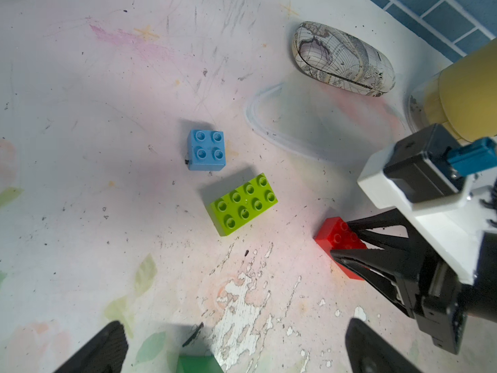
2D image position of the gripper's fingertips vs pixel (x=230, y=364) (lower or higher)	higher
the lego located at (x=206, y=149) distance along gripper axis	145 millimetres
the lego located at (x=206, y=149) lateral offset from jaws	left 27 millimetres
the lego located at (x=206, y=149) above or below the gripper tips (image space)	above
